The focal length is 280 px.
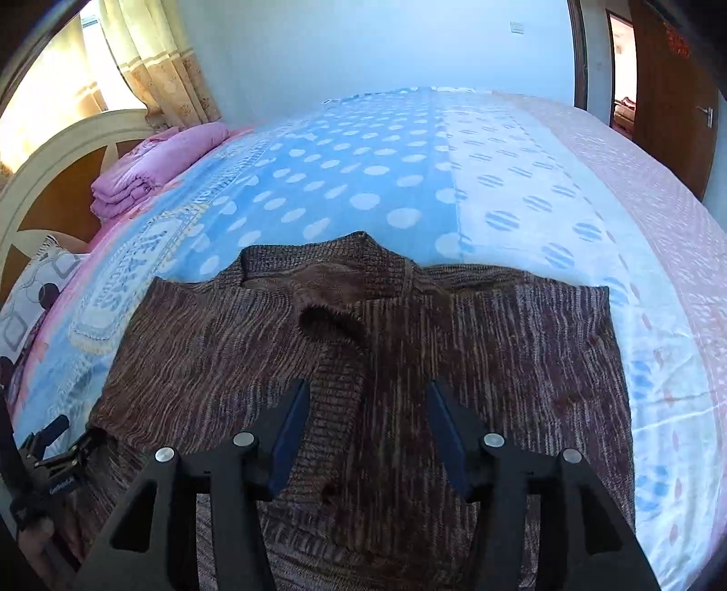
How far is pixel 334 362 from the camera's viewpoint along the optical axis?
0.150 m

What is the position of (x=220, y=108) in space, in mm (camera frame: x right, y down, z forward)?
(-978, -1370, 1307)

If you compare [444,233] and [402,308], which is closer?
[402,308]

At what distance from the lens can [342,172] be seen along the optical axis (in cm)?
34.1

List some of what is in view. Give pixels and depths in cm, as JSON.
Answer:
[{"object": "bed", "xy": [523, 191], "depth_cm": 23.9}, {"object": "brown knit cardigan", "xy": [364, 364], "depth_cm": 14.8}]

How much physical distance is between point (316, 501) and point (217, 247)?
29.4 centimetres

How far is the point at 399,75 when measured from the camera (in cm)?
135.7

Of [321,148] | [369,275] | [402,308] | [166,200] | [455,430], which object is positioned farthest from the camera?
[166,200]

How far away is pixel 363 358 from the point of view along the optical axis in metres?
0.150

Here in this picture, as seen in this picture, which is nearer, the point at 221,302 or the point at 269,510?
the point at 269,510

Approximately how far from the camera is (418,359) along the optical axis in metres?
0.143

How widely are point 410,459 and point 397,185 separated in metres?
0.266

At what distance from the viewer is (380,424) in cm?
12.7

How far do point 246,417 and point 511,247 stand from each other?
22.1 cm

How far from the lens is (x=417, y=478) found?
10.8cm

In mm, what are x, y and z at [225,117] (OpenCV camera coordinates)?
(-971, -1346, 1396)

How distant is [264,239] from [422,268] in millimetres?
181

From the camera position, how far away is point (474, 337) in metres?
0.142
